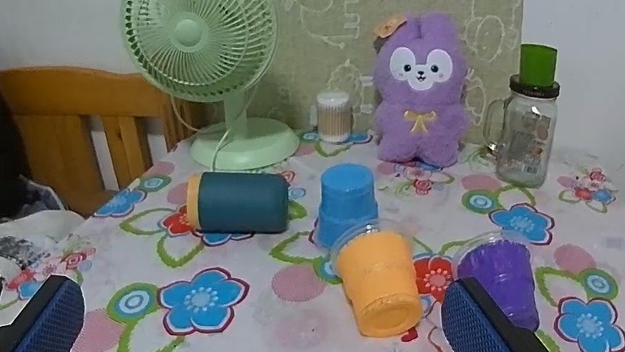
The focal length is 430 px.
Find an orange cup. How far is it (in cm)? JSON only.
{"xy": [379, 282], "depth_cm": 32.3}
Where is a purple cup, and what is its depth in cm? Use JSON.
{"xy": [503, 281], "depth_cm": 29.5}
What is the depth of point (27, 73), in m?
0.916
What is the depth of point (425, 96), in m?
0.569
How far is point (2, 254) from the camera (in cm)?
59.9
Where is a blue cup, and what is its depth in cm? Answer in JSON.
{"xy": [344, 203], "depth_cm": 41.4}
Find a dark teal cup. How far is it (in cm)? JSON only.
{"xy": [242, 203], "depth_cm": 47.4}
